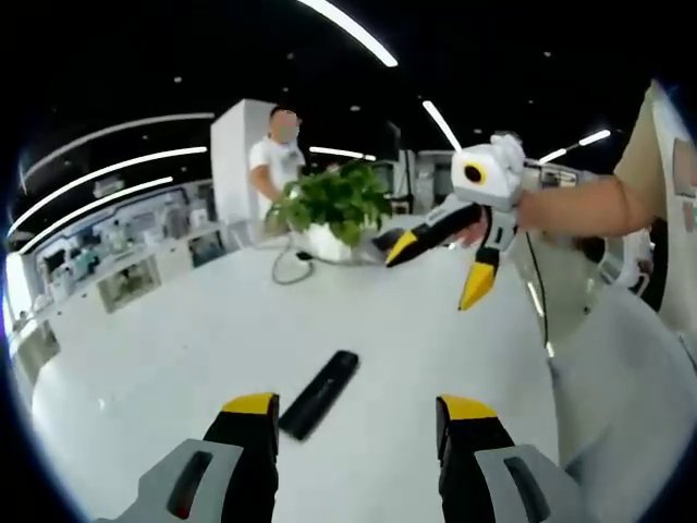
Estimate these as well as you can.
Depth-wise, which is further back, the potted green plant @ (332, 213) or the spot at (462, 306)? the potted green plant @ (332, 213)
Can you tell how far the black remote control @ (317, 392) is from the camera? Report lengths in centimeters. approximately 25.3 cm
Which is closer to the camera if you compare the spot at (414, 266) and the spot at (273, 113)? the spot at (414, 266)
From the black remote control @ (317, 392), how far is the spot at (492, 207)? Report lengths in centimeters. approximately 29.9 cm
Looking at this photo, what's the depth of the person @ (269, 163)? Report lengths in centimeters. approximately 126.9 cm
